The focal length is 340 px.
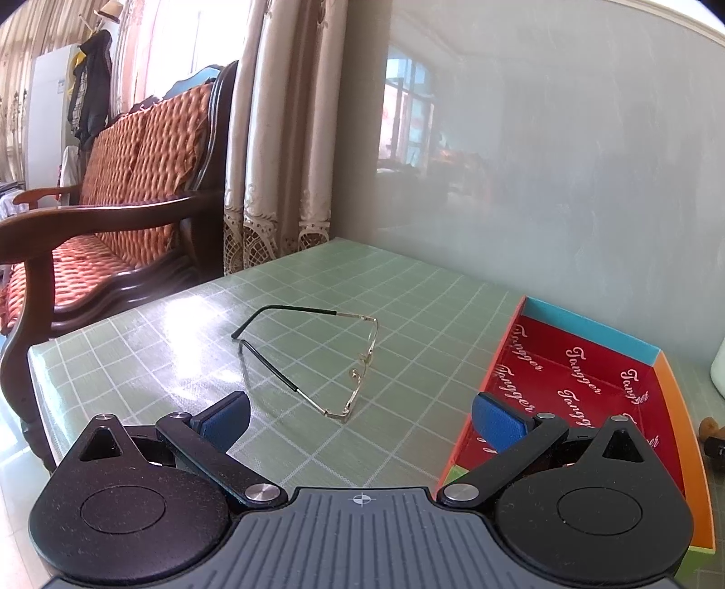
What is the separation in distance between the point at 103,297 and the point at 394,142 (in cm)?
65.2

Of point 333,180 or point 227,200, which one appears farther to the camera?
point 333,180

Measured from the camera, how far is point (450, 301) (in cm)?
42.2

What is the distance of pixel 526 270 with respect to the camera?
0.501 metres

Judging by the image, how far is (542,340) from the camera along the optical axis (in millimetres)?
313

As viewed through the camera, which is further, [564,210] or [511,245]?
[511,245]

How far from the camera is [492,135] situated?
460mm

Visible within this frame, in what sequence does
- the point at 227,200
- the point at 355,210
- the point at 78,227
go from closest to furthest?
the point at 78,227, the point at 227,200, the point at 355,210

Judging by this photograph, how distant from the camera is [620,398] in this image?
260 millimetres

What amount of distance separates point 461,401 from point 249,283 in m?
0.284

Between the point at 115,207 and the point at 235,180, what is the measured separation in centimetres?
23.7

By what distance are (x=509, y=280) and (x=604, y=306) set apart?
170mm

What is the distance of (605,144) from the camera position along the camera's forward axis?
0.359 metres

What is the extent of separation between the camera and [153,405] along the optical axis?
0.672 ft

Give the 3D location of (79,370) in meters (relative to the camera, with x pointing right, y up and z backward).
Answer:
(-0.244, -0.049, -0.214)

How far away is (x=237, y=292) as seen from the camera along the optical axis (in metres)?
0.375

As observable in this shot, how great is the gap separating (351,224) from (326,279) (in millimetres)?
269

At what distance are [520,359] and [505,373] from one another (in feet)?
0.111

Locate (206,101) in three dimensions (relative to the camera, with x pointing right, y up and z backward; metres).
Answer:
(-0.358, 0.490, -0.613)

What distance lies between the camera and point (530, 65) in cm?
37.5

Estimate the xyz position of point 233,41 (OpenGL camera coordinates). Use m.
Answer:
(-0.421, 0.895, -0.785)

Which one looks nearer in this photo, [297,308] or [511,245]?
[297,308]

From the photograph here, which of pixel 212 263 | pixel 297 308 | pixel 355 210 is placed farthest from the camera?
pixel 212 263
